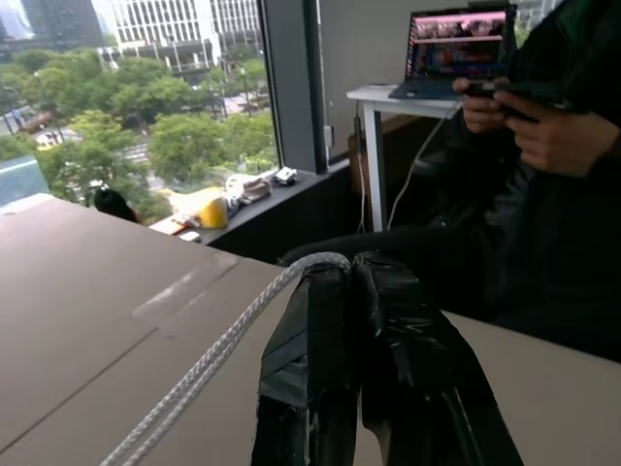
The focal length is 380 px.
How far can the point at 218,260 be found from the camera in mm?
455

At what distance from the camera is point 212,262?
45.2 centimetres

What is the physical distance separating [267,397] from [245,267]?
0.384 metres

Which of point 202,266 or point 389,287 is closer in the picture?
point 389,287

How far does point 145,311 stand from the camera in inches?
15.33

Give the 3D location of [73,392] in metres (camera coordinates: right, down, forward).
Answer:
(-0.188, 0.129, 0.305)

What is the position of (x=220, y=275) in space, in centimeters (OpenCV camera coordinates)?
(-9.5, 4.7, 42.7)

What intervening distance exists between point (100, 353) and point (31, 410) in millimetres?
63

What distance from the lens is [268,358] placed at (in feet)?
0.212

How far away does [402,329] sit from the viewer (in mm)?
64

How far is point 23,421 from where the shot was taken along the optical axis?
0.283 m

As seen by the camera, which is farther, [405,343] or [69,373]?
[69,373]

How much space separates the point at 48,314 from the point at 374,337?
1.470 ft

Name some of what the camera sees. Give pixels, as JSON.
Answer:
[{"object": "laptop", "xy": [461, 49]}, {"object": "person", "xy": [543, 116]}, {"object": "white cord", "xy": [209, 364]}]

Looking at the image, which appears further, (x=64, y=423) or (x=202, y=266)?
(x=202, y=266)

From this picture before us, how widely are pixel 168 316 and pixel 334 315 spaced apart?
1.136 feet

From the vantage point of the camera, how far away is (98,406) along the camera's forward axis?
0.289 metres

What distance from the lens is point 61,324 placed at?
38.6 centimetres
